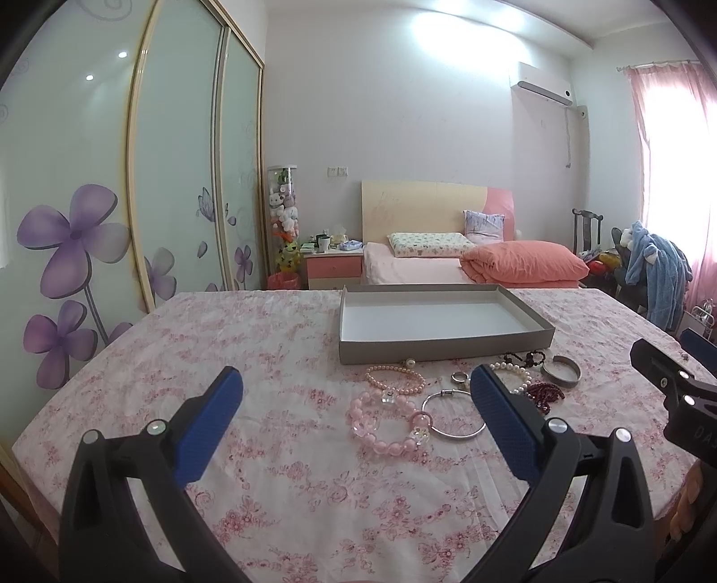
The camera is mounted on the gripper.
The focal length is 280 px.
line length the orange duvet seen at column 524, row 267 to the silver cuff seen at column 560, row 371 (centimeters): 114.8
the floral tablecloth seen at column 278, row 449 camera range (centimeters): 21.8
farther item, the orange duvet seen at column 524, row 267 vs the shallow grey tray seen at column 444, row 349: orange duvet
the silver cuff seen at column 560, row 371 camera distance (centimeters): 29.6
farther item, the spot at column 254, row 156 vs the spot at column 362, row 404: spot at column 254, row 156
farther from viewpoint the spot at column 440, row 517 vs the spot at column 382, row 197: spot at column 382, row 197
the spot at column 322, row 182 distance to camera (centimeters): 229.2
